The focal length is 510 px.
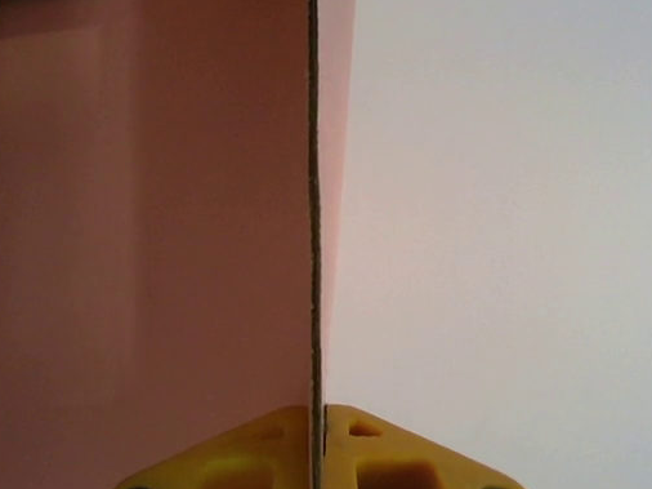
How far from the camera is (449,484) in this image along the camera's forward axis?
0.214 ft

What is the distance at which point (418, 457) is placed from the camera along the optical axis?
2.85 inches

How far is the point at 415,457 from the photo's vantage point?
0.238 feet

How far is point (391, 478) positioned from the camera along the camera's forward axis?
73 millimetres

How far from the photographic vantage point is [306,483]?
0.218 feet

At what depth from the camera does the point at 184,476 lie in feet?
0.222

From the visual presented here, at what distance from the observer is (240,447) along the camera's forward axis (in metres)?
0.076

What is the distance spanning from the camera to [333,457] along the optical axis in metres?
0.072
